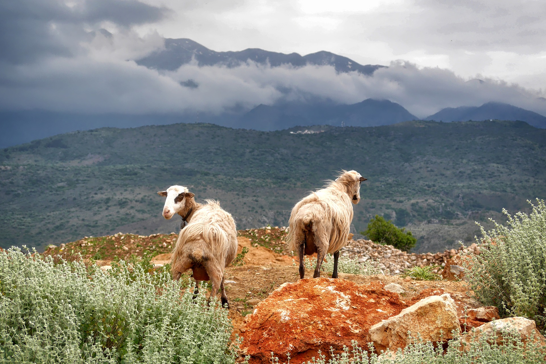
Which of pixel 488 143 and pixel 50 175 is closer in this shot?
pixel 50 175

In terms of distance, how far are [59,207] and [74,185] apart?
5359mm

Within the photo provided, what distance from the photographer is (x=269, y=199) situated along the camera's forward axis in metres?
50.0

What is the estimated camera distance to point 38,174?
187 feet

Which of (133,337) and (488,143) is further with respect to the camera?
(488,143)

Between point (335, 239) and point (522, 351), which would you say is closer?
point (522, 351)

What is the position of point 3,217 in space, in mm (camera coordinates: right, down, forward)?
(-32019, 4198, 45610)

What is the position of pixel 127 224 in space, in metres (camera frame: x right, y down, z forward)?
(-16.93, 4.97, 44.59)

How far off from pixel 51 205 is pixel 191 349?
55.3m

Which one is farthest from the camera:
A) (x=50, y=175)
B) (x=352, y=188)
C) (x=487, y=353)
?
(x=50, y=175)

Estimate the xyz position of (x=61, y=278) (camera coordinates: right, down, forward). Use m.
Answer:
(-2.58, 1.18, 4.69)

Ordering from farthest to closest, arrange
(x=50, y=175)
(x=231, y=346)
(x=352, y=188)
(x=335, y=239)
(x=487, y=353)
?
(x=50, y=175) → (x=352, y=188) → (x=335, y=239) → (x=231, y=346) → (x=487, y=353)

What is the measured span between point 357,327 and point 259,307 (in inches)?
54.7

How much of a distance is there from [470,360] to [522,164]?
67.7 metres

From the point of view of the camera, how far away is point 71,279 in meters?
4.86

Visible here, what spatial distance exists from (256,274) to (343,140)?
216 ft

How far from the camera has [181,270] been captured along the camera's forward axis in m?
6.34

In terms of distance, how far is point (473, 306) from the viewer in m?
5.95

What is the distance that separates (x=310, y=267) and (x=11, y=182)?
189 ft

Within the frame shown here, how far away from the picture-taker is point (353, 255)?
17.2 metres

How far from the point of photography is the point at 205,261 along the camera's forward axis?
6.30 metres

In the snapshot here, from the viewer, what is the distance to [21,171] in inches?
2235

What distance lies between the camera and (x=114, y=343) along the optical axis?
173 inches
